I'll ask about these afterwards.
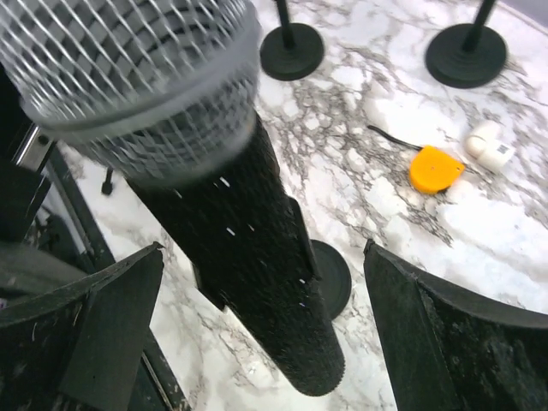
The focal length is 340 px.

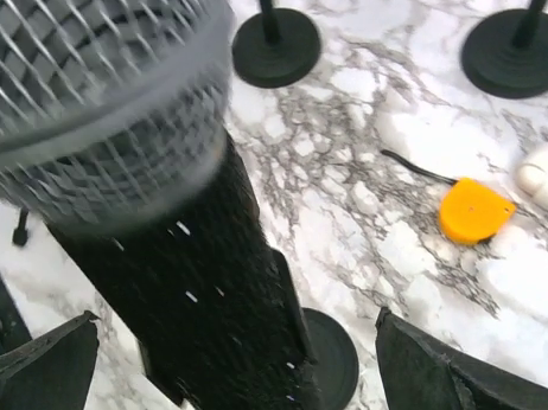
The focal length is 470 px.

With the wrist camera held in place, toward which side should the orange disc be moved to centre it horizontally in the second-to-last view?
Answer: left
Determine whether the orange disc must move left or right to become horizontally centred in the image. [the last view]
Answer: left
